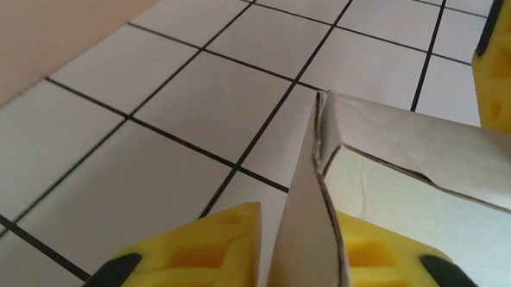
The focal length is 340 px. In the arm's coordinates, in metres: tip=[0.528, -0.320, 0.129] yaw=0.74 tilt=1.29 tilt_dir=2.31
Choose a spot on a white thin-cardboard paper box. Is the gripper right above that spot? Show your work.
White thin-cardboard paper box: at (463, 190)
Spot straight below the gripper: below the picture
Offset right in the picture ≈ 0.042 m
Offset up in the picture ≈ -0.003 m
Picture right, in the arm's axes = (cos(yaw), sin(yaw)) = (cos(0.74), sin(0.74)) = (0.738, 0.674)
Picture up, in the arm's axes = (-sin(yaw), cos(yaw)) = (-0.674, 0.738)
Move = offset right × picture right + offset up × picture up = 0.042 × (0.738, 0.674) + (-0.003) × (-0.674, 0.738) = (0.033, 0.026) m
Goal = tip + move = (0.528, -0.320) + (0.033, 0.026) = (0.561, -0.294) m
Length of the move = √(0.033² + 0.026²) = 0.042 m
Lined up (within 0.02 m)? 0.042 ≥ 0.02, so no
